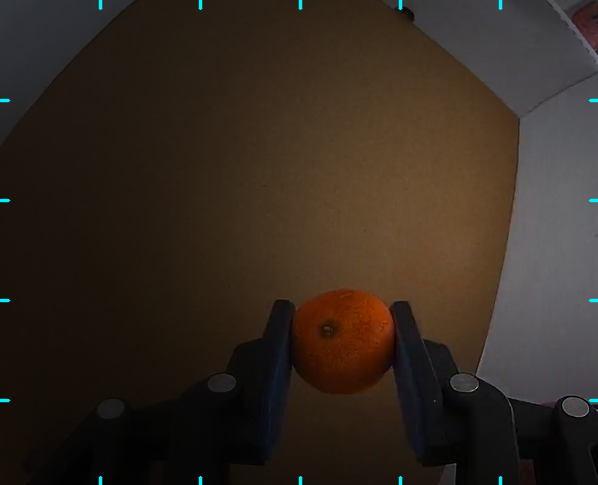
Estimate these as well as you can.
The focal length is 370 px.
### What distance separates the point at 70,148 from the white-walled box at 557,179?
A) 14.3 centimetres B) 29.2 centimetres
B

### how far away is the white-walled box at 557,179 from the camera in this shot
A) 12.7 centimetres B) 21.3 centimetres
B

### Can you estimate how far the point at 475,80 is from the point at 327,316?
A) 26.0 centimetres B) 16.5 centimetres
A

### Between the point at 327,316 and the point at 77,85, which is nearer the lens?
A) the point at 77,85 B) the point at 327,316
B

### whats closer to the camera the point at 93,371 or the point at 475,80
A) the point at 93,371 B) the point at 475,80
A

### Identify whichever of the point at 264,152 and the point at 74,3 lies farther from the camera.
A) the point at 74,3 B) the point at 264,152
B

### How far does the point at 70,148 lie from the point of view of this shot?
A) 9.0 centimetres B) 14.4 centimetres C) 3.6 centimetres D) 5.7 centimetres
B

